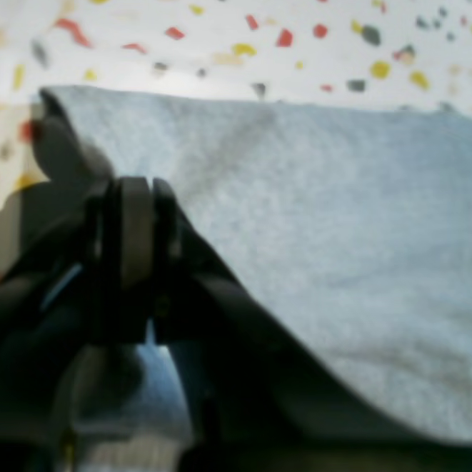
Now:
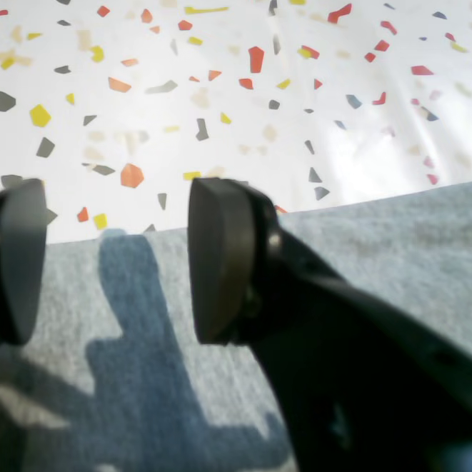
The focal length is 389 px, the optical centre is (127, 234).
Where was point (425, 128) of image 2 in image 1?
out of view
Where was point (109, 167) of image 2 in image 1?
out of view
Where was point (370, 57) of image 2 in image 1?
out of view
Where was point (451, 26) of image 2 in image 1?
out of view
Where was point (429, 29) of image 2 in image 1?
out of view
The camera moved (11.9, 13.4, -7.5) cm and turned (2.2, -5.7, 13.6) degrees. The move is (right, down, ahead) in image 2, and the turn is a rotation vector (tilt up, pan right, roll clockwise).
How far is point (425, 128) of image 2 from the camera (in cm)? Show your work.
In image 1: out of view, so can't triangulate
Estimated depth ≈ 21.6 cm
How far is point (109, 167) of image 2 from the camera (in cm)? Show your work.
In image 1: out of view, so can't triangulate
Estimated depth ≈ 20.2 cm
